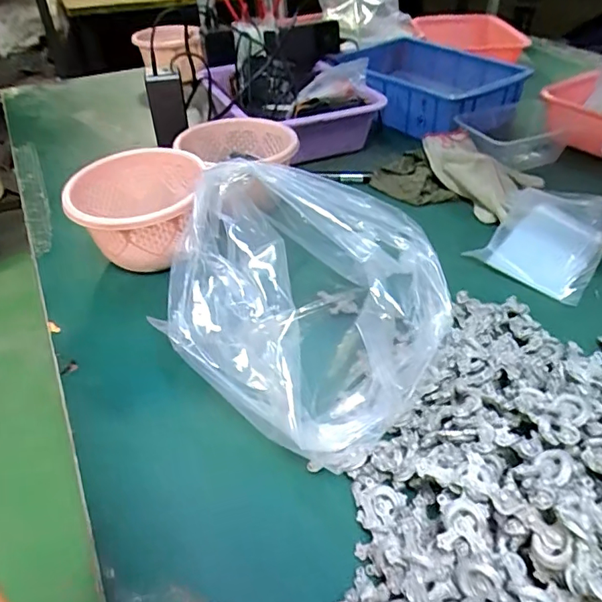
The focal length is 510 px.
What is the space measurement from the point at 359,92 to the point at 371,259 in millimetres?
502

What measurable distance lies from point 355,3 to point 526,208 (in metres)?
0.67

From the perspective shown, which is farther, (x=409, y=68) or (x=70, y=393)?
(x=409, y=68)

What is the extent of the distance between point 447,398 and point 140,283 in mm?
351

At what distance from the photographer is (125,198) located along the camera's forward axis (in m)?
0.59

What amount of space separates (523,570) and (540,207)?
16.96 inches

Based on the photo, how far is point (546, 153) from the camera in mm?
718

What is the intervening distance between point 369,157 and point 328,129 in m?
0.13

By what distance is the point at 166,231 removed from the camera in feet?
1.67

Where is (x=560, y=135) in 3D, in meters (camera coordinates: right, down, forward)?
(0.362, -0.231, 0.714)

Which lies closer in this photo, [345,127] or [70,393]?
[70,393]

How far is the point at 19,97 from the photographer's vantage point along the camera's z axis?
1.21 meters

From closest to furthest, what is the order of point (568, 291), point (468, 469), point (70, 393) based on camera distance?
point (468, 469)
point (70, 393)
point (568, 291)

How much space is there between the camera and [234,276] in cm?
35.6

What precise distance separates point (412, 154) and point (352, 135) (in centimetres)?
12.6

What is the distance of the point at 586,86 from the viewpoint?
77.7 cm

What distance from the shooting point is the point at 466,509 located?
286 millimetres

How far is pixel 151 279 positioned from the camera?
1.825ft

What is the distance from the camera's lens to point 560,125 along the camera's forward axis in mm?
724

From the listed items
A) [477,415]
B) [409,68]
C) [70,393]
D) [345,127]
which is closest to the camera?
[477,415]

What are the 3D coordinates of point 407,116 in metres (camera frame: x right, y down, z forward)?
(0.165, -0.286, 0.791)

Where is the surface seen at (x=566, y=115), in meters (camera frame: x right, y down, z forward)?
(0.380, -0.266, 0.733)

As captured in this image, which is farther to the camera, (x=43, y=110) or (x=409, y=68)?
(x=43, y=110)
